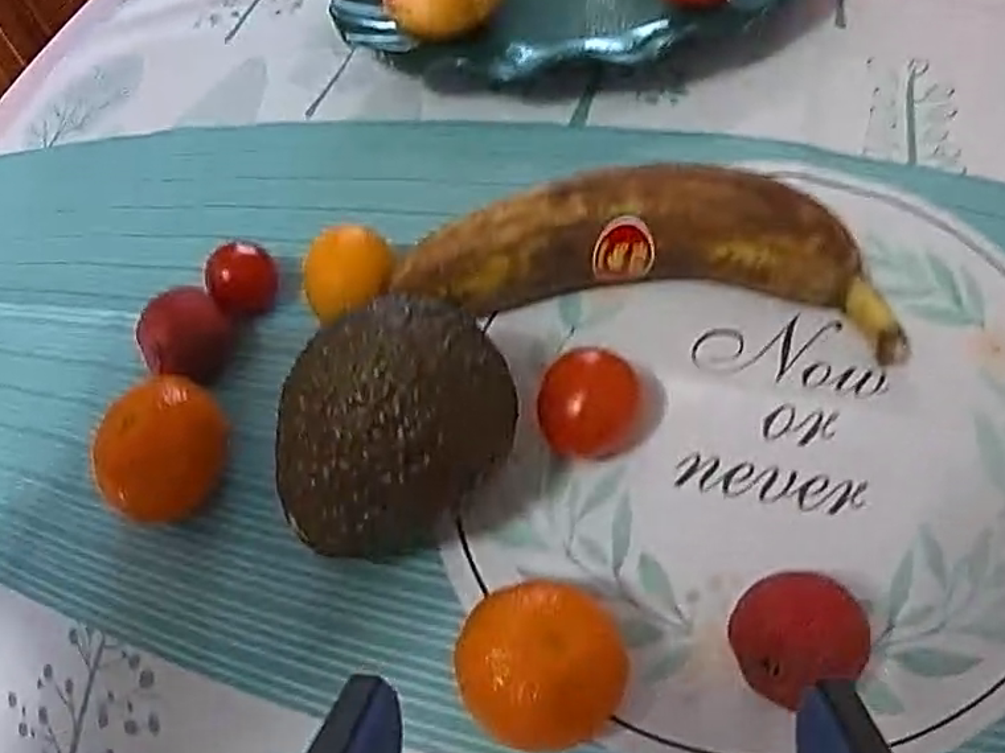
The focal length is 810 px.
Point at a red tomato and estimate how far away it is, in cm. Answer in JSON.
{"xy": [591, 390], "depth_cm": 21.4}
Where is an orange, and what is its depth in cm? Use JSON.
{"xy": [540, 653], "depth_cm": 17.3}
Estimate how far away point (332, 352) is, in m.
0.186
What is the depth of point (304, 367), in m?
0.188
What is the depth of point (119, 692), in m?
0.215
